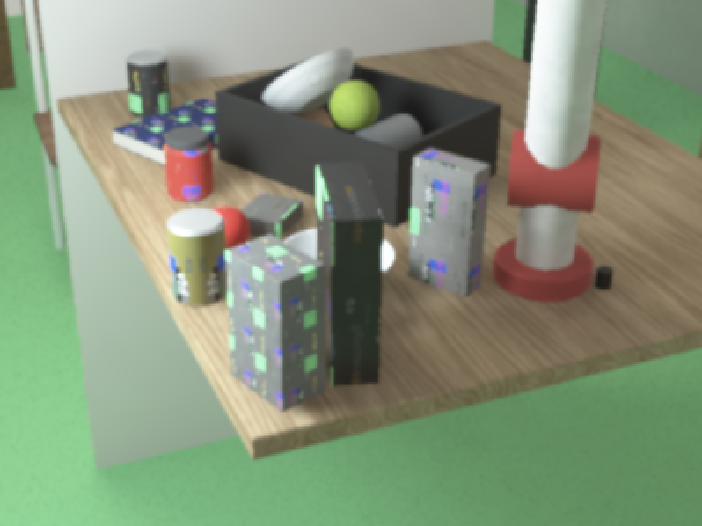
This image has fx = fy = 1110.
The segment joining the surface at (477, 259) and the surface at (391, 166) has a length of 0.2 m.
The segment joining the jar at pixel (189, 164) and the can at pixel (197, 257) has a length of 0.3 m.
The segment joining the surface at (199, 241) and the surface at (109, 247) has a length of 1.0 m.
The segment joining the surface at (14, 511) and the box at pixel (277, 321) has a length of 1.5 m.
The segment joining the surface at (440, 204) and the surface at (271, 210) has a length of 0.3 m.
